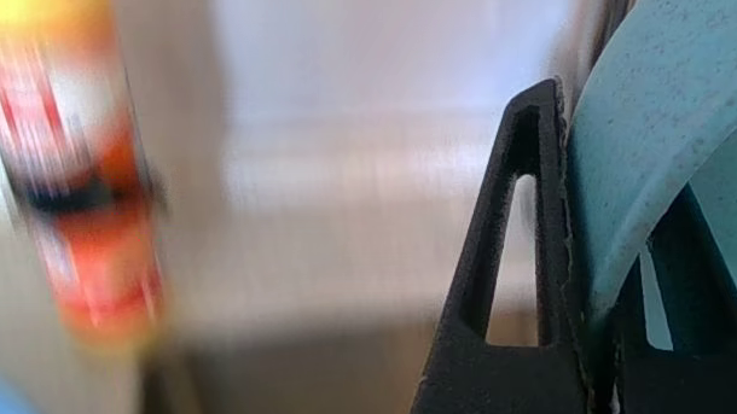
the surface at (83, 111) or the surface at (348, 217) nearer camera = surface at (83, 111)
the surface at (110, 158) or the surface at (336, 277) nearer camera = surface at (110, 158)
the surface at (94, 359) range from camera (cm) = 43.5
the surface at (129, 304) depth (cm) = 41.4
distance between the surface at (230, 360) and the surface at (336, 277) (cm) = 7.5
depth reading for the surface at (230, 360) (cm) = 47.2
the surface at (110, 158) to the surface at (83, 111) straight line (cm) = 2.8
